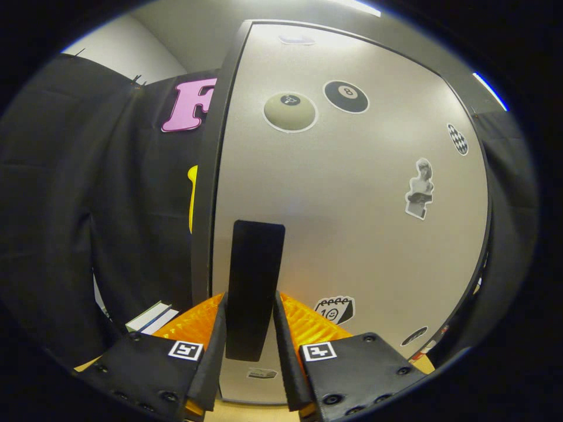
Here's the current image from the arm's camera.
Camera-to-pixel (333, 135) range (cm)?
14.7 cm
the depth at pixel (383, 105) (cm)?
15.0 cm
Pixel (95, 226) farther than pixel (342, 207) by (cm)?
37.9 cm
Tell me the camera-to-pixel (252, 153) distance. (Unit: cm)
14.2 cm
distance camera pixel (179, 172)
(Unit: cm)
60.8 cm
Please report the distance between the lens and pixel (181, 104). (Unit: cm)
62.8 cm
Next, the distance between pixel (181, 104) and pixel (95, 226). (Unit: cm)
71.9 cm
